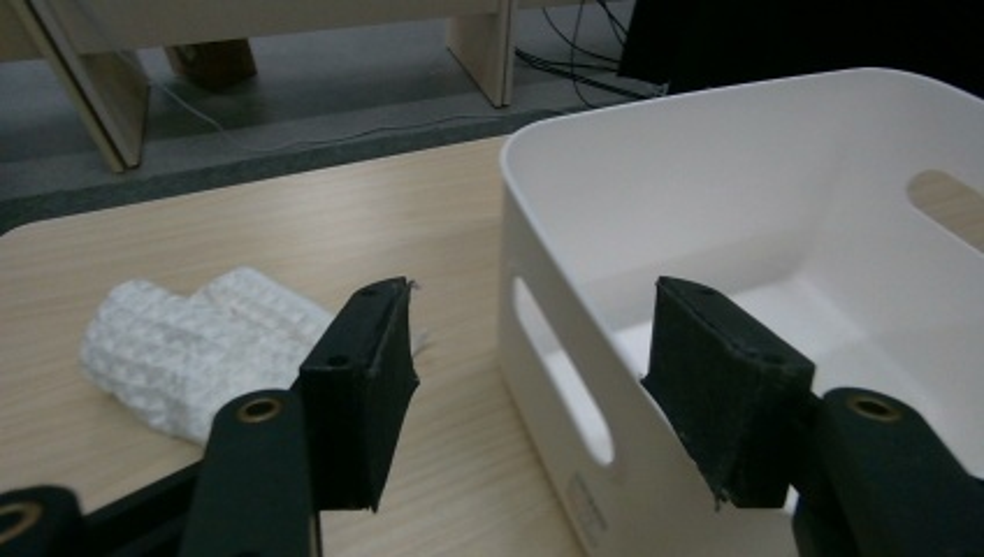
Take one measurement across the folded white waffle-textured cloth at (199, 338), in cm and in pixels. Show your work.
Actual size ≈ 10.2 cm
Edge pixels: (146, 420), (246, 267)
Size in pixels = sqrt((246 - 146)^2 + (420 - 267)^2) = 183 px
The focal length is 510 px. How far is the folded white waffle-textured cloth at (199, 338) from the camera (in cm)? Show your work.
Depth = focal length * actual size / size in pixels = 510 * 10.2 / 183 = 28.4 cm
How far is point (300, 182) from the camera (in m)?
0.428
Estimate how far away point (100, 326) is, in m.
0.270
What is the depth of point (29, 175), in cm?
139.6
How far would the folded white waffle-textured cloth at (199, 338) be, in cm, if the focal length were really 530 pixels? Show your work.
Depth = focal length * actual size / size in pixels = 530 * 10.2 / 183 = 29.5 cm
